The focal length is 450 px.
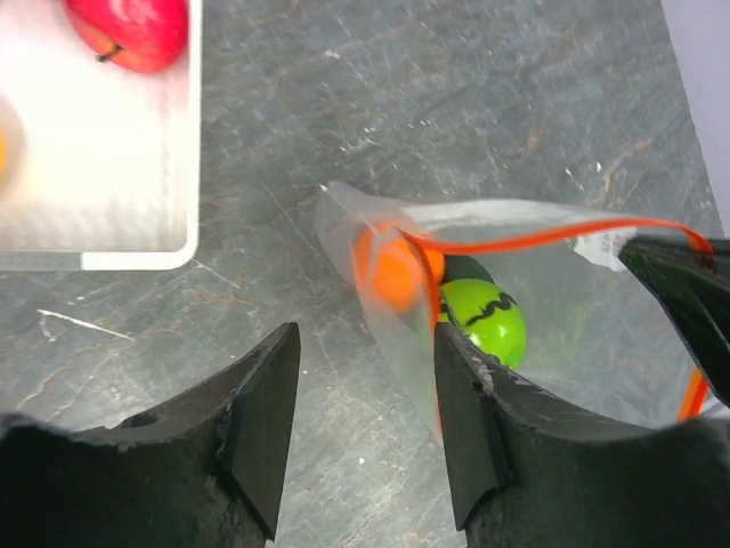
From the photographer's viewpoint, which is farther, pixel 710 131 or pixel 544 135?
pixel 710 131

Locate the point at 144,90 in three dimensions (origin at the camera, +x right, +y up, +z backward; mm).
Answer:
(-184, 147, -356)

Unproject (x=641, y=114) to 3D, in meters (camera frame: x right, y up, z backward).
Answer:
(0.335, 0.197, -0.548)

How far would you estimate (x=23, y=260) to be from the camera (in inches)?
10.14

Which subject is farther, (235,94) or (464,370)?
(235,94)

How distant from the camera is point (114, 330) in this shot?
0.340 meters

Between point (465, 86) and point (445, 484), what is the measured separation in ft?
1.315

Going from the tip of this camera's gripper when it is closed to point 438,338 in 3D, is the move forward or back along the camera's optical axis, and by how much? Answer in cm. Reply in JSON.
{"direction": "back", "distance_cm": 1.8}

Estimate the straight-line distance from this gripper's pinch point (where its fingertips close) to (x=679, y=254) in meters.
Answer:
0.136

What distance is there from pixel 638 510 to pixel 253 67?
0.423m

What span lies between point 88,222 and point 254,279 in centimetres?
13.2

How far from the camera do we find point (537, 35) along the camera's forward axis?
500 mm

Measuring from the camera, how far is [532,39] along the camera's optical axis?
0.497m

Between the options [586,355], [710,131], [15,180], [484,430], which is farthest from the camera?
[710,131]

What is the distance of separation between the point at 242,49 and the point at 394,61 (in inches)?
5.69

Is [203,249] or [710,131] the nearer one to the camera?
[203,249]

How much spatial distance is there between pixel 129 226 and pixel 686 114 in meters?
0.665

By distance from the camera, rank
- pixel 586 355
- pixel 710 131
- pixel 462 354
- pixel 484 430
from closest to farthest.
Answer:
1. pixel 484 430
2. pixel 462 354
3. pixel 586 355
4. pixel 710 131

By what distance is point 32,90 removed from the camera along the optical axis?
1.083 ft

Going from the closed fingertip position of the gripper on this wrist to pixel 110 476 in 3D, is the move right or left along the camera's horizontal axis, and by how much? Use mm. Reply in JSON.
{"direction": "left", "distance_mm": 25}

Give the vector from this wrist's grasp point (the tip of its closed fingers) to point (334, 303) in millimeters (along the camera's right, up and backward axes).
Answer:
(-31, -8, -251)

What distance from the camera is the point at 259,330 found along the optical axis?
1.237 ft

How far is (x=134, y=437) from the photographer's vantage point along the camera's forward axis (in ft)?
0.199

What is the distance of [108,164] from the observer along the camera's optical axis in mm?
344

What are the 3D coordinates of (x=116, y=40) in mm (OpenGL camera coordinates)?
(-176, 160, -303)

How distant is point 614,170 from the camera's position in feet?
1.725

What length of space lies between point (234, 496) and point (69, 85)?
383 mm
